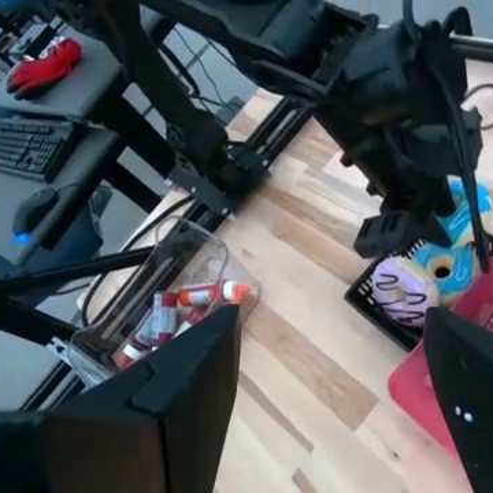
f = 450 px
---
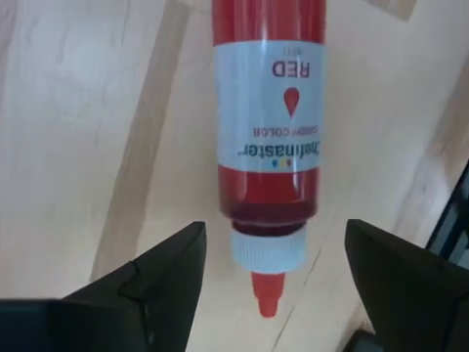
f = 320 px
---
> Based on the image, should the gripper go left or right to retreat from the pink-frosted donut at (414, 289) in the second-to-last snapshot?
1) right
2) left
2)
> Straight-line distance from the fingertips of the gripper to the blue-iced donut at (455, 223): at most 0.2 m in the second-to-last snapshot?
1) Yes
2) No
2)
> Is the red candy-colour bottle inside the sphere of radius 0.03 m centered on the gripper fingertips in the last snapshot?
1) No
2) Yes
1)
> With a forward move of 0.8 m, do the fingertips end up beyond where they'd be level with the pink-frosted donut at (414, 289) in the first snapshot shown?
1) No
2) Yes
2)
